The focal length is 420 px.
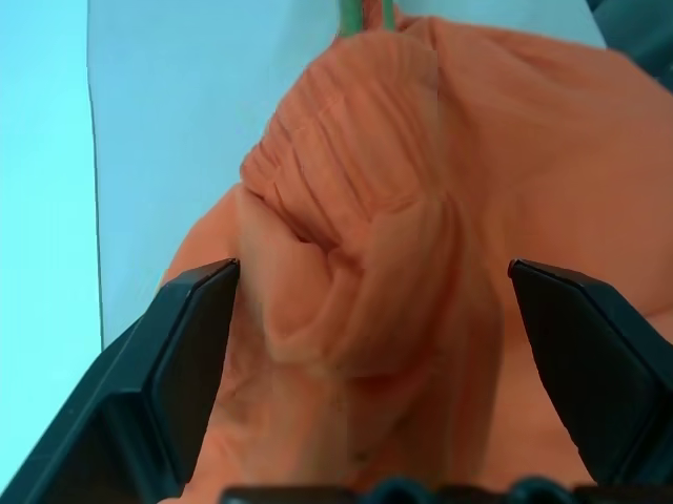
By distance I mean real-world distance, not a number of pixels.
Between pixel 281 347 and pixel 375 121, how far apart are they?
51 millimetres

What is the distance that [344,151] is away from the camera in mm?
88

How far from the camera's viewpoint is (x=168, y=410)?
65 mm

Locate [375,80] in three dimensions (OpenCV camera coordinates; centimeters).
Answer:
(0.9, -3.8, 9.0)

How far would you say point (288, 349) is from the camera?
0.085m

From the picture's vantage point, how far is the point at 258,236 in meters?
0.093

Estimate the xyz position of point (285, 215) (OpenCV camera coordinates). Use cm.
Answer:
(-1.1, -0.8, 9.4)

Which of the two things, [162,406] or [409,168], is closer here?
[162,406]

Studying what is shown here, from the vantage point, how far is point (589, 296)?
0.252 feet

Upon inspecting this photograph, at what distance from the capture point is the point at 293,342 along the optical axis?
0.274 ft

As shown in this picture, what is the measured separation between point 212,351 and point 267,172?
0.043 m

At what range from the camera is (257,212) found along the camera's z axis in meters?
0.096

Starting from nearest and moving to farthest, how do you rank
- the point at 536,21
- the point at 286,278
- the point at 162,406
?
the point at 162,406 < the point at 286,278 < the point at 536,21

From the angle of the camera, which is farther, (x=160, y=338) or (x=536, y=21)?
(x=536, y=21)

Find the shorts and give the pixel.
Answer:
(367, 242)

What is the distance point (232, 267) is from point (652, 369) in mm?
75

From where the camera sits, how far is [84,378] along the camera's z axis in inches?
2.52
